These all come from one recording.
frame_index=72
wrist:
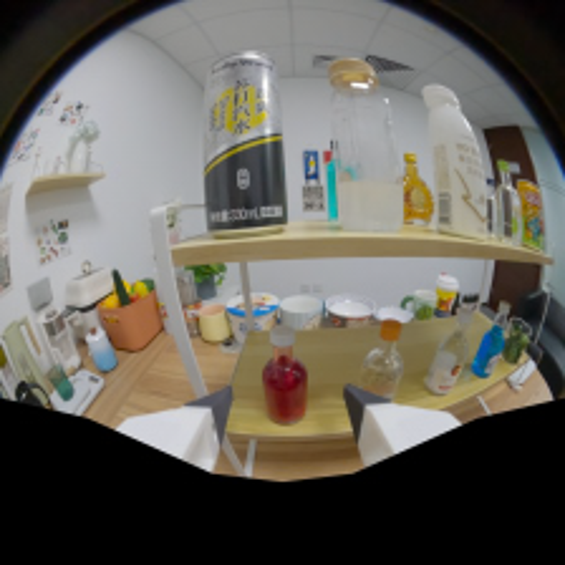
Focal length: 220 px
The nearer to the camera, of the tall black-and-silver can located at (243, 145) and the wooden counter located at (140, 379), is the tall black-and-silver can.
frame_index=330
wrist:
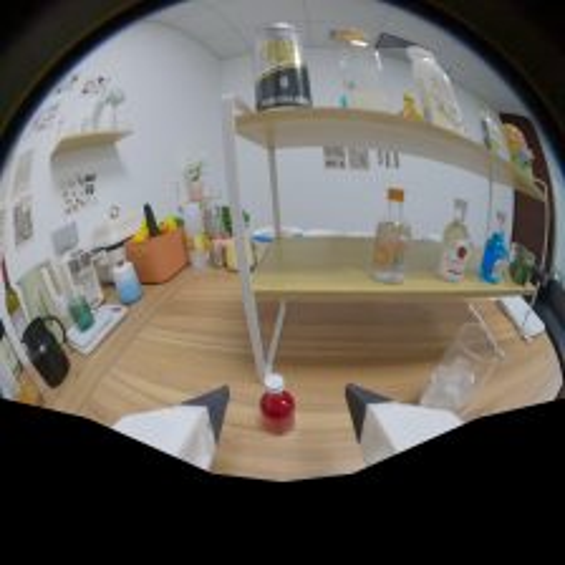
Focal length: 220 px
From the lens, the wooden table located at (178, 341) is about 385 millimetres away.
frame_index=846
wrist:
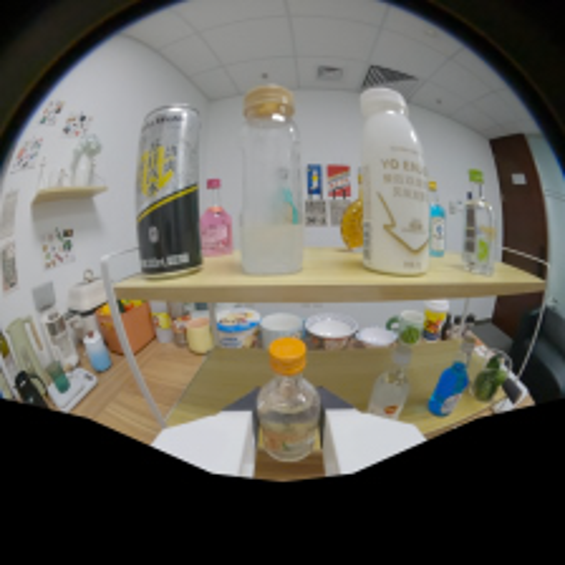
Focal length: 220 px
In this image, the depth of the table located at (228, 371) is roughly 302 millimetres.
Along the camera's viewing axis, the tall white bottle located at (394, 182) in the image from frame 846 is 116 millimetres out.
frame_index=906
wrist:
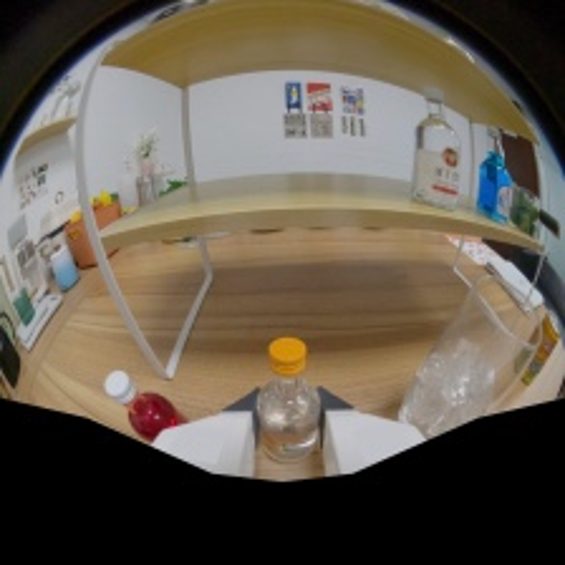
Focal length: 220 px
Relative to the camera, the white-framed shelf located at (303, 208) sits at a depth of 103 millimetres.
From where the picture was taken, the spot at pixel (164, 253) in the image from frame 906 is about 464 millimetres away.
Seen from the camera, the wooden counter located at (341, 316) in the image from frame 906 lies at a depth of 267 millimetres.
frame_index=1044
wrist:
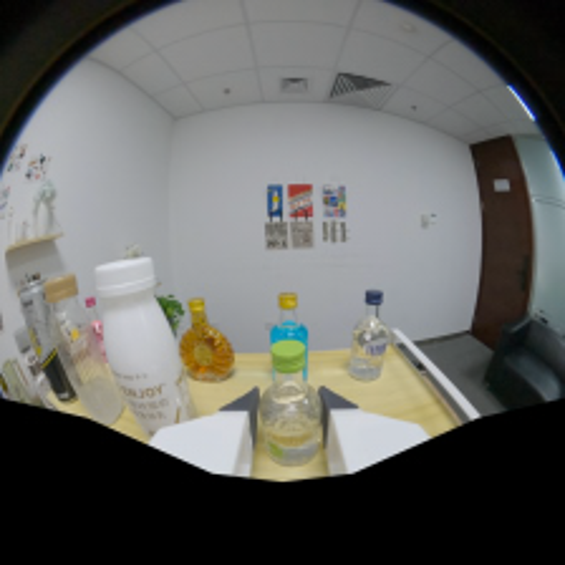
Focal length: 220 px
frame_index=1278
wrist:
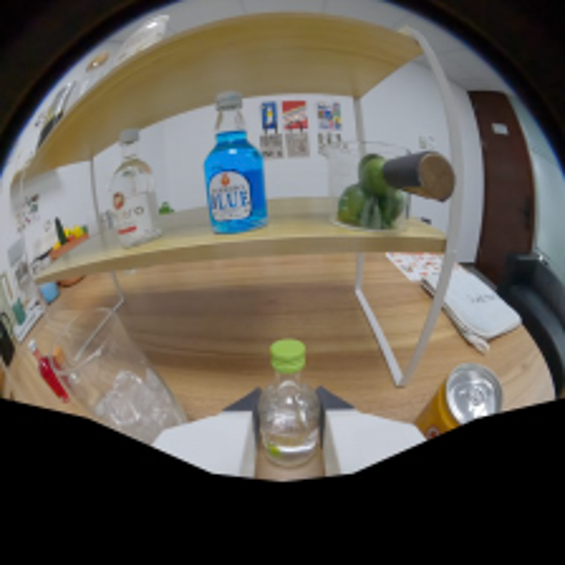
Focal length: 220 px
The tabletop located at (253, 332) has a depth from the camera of 293 millimetres.
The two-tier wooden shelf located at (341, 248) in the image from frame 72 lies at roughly 111 millimetres from the camera.
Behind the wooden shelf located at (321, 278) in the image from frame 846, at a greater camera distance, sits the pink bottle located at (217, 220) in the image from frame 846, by 112 millimetres.
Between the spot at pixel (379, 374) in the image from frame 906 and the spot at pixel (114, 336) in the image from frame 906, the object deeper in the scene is the spot at pixel (114, 336) in the image from frame 906.
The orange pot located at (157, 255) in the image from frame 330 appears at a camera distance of 571 millimetres.
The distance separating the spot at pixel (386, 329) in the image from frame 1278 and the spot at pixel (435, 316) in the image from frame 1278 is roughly 139 millimetres.
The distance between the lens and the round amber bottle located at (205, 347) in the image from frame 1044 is 214 millimetres.
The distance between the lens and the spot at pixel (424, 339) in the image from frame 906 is 219 millimetres.
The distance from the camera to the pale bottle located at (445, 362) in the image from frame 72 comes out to 165 millimetres.
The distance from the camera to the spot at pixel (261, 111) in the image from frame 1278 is 1435 millimetres.
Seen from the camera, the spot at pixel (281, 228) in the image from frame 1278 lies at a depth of 136 millimetres.
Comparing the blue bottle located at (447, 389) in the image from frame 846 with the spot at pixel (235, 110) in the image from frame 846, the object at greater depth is the spot at pixel (235, 110) in the image from frame 846.
